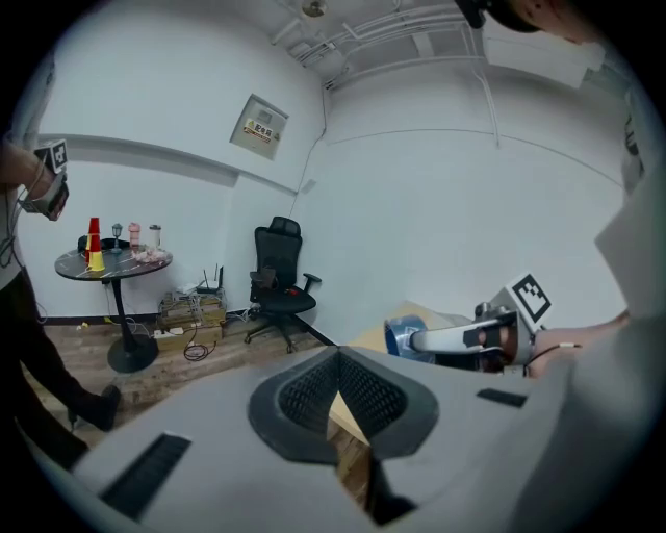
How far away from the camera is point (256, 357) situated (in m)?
1.126

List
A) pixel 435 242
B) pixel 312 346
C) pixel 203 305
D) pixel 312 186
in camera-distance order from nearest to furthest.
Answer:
pixel 435 242 → pixel 203 305 → pixel 312 346 → pixel 312 186

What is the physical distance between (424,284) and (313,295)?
1082 mm

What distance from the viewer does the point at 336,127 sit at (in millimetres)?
1523

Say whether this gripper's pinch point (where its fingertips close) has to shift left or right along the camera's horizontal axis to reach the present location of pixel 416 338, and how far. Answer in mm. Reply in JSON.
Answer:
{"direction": "right", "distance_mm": 86}

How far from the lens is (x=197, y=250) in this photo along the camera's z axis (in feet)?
3.832

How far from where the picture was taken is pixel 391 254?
1169mm

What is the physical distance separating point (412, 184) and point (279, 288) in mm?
1537

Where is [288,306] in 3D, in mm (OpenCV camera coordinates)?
(-389, 343, 1280)

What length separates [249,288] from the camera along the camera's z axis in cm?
159.2

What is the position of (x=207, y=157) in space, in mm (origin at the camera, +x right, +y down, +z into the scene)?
(-1045, -897, 921)

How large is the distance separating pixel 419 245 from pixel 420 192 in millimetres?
410

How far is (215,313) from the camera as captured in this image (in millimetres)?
1203

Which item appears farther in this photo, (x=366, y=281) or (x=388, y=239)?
(x=366, y=281)

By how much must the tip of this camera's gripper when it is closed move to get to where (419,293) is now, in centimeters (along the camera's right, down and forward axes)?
(60.7, 14.0, 92.9)

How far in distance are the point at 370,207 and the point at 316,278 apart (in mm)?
851

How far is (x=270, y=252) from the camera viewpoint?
1.510 meters

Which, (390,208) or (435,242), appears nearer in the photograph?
(435,242)

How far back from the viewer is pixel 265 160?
132.0 centimetres

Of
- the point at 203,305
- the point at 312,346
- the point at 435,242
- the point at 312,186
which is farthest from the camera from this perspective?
the point at 312,186

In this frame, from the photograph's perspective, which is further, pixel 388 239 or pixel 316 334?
pixel 316 334

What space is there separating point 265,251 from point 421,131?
181.2 cm

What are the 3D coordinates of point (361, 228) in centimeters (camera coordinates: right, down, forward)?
(23.6, -33.0, 133.0)

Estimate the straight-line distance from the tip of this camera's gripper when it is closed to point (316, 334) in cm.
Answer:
168.8

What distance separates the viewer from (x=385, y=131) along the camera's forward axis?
117.6 cm

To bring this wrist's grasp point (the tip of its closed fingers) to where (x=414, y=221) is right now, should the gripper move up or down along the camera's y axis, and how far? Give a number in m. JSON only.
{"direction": "up", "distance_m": 0.389}

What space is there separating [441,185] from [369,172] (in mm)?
632
